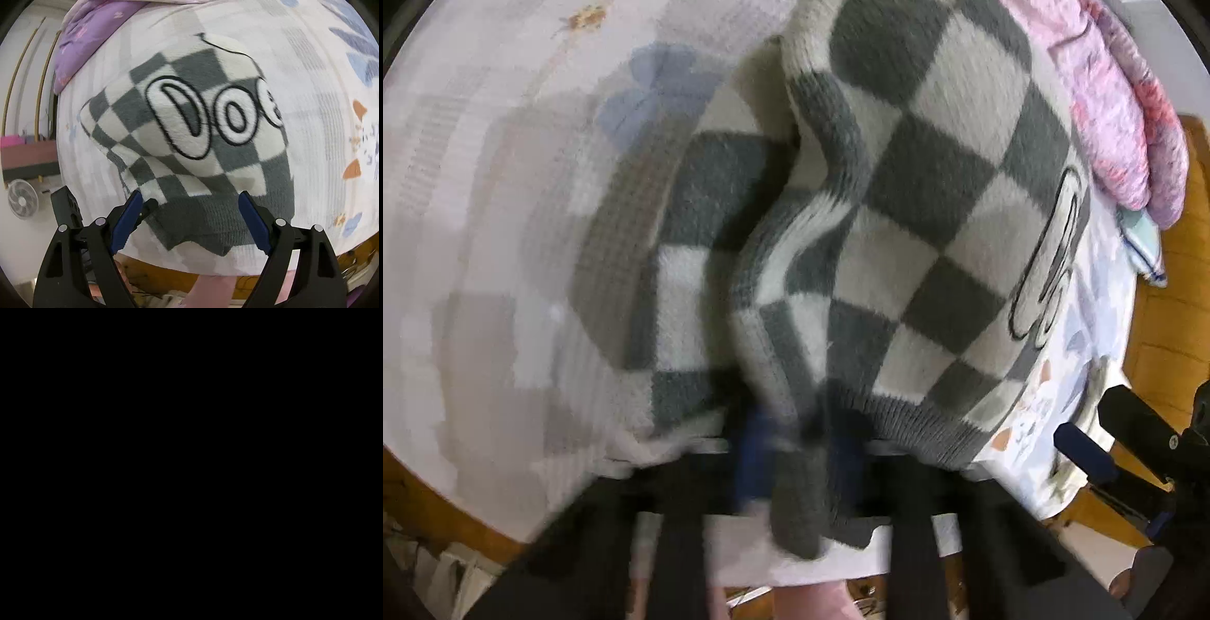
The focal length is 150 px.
Which of the spot at (296, 158) and the spot at (68, 140) is at the front, depth-wise?
=> the spot at (296, 158)
Which of the spot at (73, 188) and the spot at (310, 194) is at the front, depth-wise?
=> the spot at (310, 194)
Which of the spot at (92, 46) and the spot at (151, 33) is at the front, depth-wise?
=> the spot at (151, 33)
